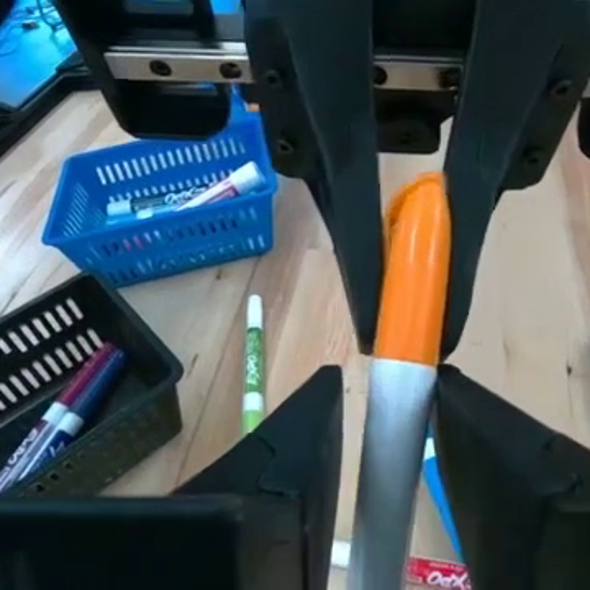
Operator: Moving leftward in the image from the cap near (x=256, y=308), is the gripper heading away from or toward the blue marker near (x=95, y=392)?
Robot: toward
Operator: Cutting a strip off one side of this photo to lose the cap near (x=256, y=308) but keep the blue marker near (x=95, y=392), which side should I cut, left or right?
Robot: right
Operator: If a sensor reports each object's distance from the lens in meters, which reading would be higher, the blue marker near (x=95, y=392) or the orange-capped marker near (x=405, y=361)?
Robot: the blue marker
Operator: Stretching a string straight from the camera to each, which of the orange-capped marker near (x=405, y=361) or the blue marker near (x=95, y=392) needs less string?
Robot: the orange-capped marker
